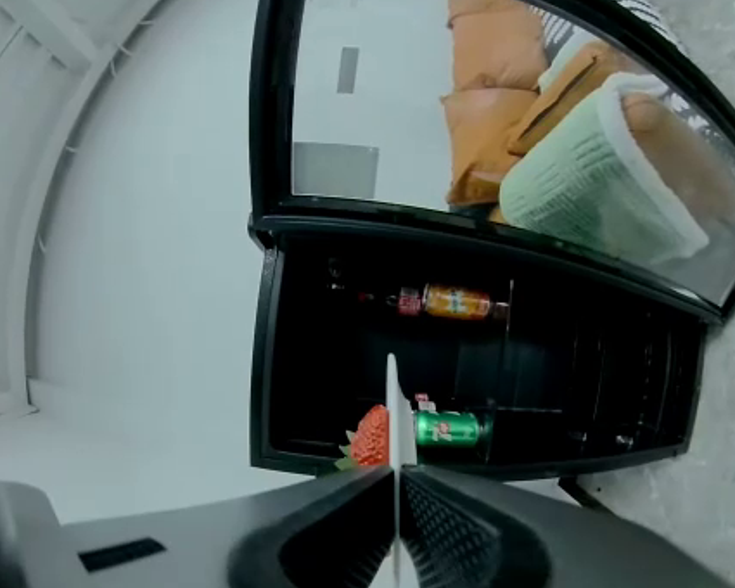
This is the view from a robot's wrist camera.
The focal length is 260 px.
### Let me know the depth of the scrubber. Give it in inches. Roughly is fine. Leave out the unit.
no scrubber in this image

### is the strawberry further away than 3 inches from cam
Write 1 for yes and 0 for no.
1

